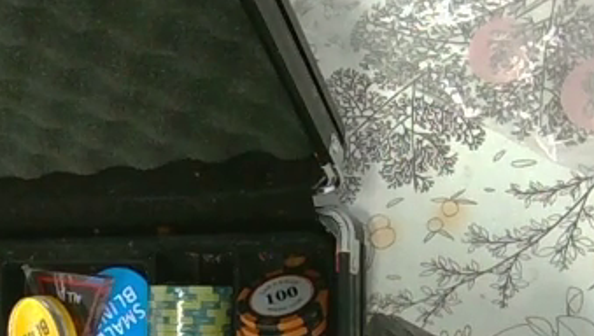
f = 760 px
Depth to the spot at pixel (91, 111), please. (Unit: inches) Answer: ~12.2 in
Can you tell how far the spot at pixel (591, 62) is from the camera? (Unit: inches) Answer: ~12.7 in
Tell which is farther away: the spot at pixel (158, 9) or the spot at pixel (461, 23). Answer: the spot at pixel (461, 23)
Is the spot at pixel (586, 198) nearer than 7 in to the camera or not? Answer yes or no. Answer: no
Work out how far the spot at pixel (65, 21) is from the camera's viewpoint. (Unit: inches) Answer: ~10.6 in
The spot at pixel (34, 277): less than 30 in from camera? Answer yes or no. Answer: yes
How far does the spot at pixel (591, 62) sit from the spot at pixel (158, 9)? (Unit: inches) Answer: ~6.8 in
